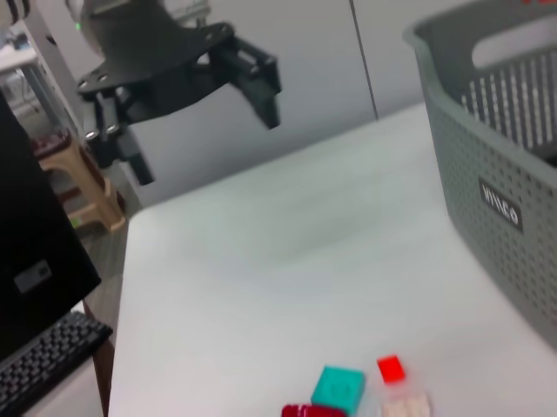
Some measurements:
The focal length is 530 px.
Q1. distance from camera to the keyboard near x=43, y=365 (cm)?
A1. 83

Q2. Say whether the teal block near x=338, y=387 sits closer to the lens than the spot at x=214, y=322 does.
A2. Yes

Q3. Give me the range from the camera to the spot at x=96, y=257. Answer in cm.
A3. 225

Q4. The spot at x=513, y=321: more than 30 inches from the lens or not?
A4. No

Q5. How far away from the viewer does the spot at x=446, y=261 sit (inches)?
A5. 18

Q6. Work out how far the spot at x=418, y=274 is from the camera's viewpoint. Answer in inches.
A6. 18

